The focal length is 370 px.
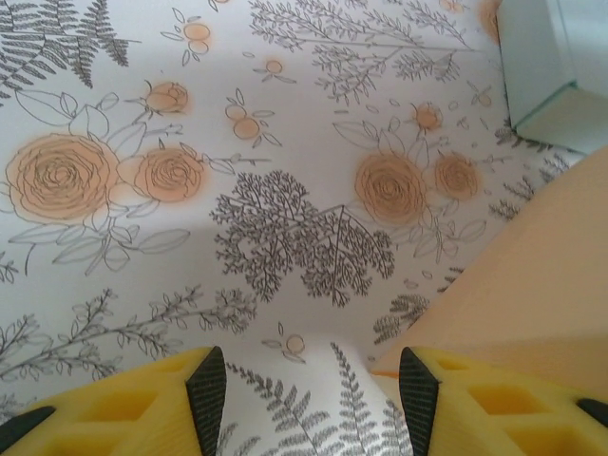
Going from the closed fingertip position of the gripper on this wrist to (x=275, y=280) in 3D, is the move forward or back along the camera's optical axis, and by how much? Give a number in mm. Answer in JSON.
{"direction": "forward", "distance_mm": 64}

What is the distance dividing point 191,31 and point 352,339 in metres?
0.172

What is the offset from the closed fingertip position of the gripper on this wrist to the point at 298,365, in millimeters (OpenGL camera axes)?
(-5, -21, -55)

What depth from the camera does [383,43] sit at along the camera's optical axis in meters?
0.223

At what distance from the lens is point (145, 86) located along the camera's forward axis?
17.3 centimetres

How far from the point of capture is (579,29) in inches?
8.09

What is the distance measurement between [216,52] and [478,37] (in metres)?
0.177

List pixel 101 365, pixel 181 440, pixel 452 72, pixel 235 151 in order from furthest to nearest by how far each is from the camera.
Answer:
pixel 452 72
pixel 235 151
pixel 101 365
pixel 181 440

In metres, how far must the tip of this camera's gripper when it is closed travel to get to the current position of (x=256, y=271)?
0.070

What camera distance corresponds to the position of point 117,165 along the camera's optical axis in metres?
0.157

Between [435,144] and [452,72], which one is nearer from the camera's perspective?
[435,144]

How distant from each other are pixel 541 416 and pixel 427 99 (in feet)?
0.633

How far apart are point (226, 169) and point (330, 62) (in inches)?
3.57

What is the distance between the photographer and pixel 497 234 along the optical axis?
0.643 ft

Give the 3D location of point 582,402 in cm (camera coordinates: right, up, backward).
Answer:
(4.7, -2.9, -6.2)

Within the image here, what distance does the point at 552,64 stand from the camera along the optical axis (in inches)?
7.84

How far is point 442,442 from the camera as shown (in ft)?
0.221

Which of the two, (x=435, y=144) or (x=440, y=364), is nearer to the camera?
(x=440, y=364)

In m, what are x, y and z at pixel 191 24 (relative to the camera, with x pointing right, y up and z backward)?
(-0.060, 0.107, -0.191)

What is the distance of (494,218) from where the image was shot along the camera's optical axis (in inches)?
7.85

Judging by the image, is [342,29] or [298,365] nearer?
[298,365]

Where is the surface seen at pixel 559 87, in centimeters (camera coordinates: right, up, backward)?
(13.2, 7.4, -19.2)

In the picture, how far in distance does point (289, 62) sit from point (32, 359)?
0.175m

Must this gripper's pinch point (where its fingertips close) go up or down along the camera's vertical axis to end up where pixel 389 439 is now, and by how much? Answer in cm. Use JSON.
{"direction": "down", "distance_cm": 5.1}

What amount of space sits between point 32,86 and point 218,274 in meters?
0.115

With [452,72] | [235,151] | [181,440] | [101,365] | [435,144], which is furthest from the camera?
[452,72]

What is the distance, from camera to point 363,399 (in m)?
0.151
